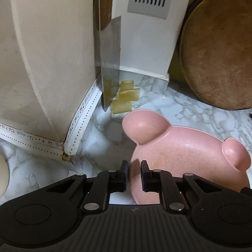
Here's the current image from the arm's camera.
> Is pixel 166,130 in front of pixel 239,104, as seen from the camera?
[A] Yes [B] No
A
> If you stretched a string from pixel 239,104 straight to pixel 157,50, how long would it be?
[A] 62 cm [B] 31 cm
B
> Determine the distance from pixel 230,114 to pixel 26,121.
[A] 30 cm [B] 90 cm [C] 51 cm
C
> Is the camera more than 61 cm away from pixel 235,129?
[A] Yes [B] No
B
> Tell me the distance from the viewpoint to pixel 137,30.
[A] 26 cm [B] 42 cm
A
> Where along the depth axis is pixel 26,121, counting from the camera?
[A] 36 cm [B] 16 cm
B
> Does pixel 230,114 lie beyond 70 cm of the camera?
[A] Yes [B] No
B
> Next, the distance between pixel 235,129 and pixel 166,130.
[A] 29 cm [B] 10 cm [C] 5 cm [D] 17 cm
A
